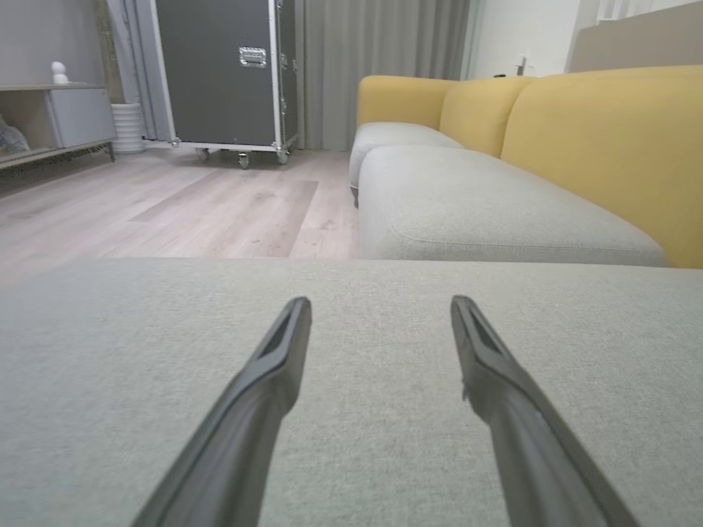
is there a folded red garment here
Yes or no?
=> No.
Find a black wheeled case and give the pixel.
=> column 225, row 72
In terms of distance to the camera, which is greater: the yellow backrest at column 679, row 153 or pixel column 34, row 403?
=> The yellow backrest at column 679, row 153.
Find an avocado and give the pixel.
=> I don't see any avocado in this image.
